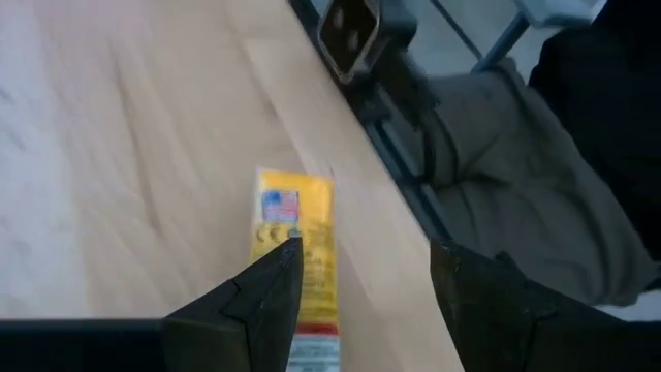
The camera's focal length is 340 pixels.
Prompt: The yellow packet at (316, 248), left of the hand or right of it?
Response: left

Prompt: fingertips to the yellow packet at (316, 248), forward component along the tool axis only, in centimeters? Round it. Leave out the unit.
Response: 2

